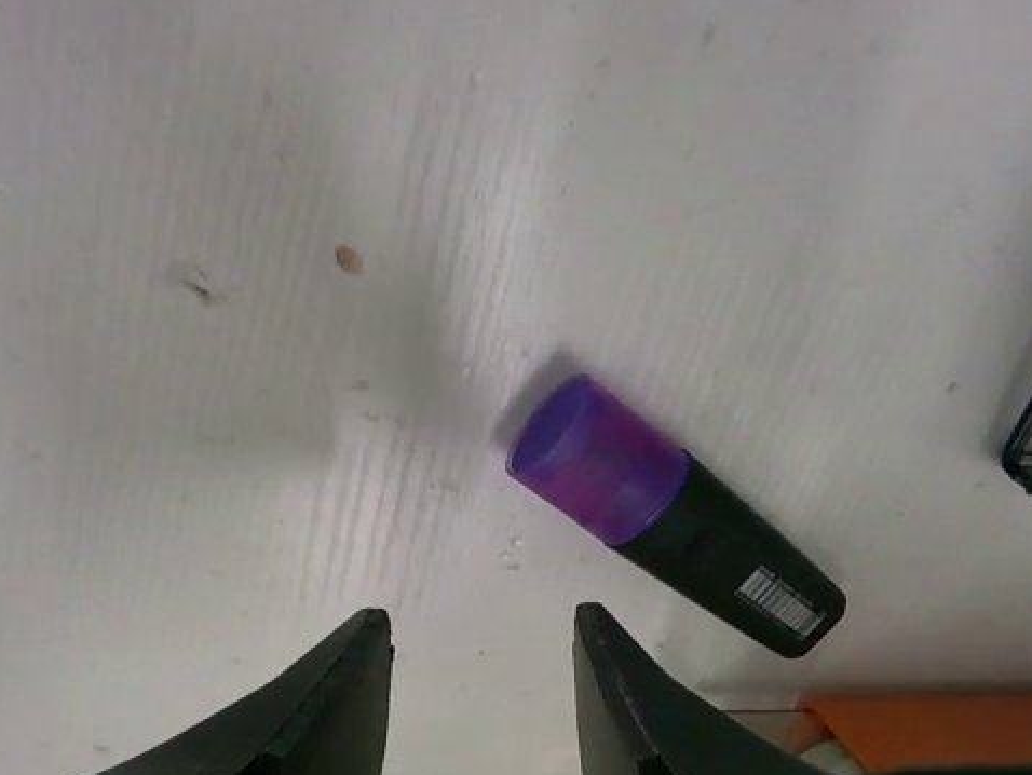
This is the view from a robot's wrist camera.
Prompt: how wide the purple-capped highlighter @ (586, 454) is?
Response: 26 millimetres

